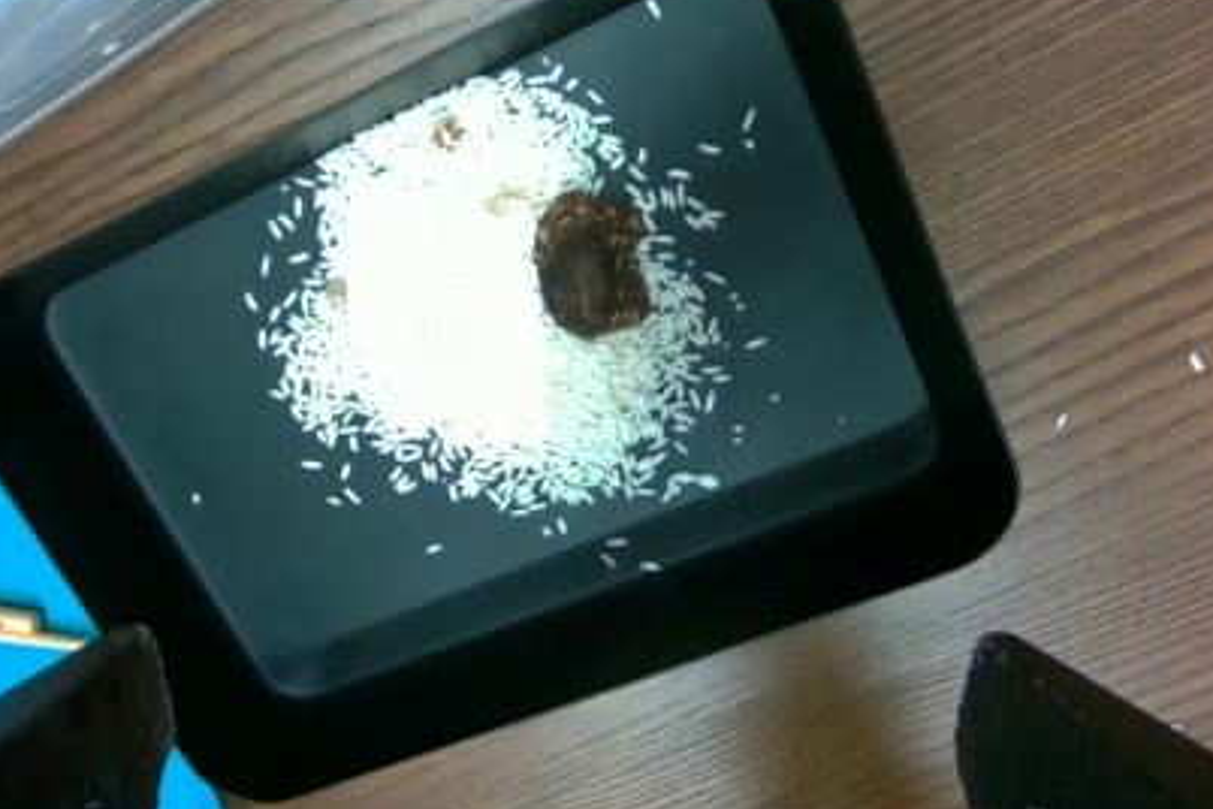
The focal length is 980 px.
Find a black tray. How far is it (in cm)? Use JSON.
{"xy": [357, 647], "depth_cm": 34.6}
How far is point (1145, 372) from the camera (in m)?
0.295
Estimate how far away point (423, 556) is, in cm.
33.2
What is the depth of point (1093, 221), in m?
0.283
